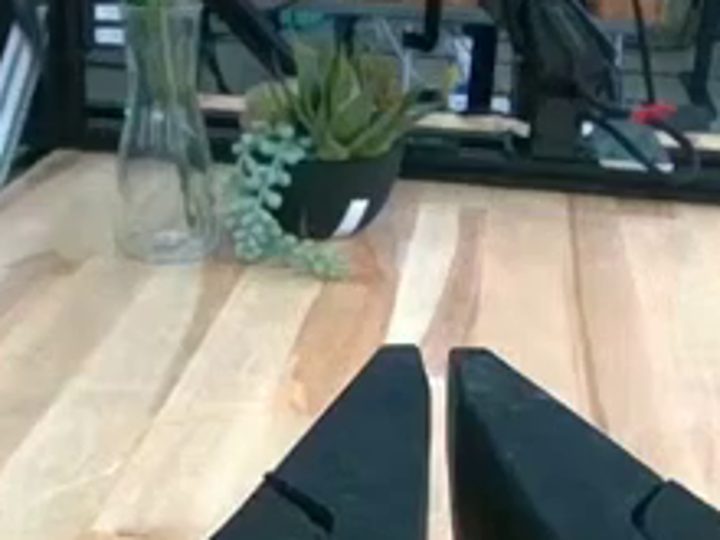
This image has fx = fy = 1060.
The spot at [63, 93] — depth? 76.7 cm
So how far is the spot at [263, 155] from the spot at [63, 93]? 23.1 cm
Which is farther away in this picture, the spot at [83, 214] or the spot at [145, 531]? the spot at [83, 214]
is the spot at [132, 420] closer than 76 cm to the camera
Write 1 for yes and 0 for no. 1
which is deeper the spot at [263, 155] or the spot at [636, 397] the spot at [263, 155]
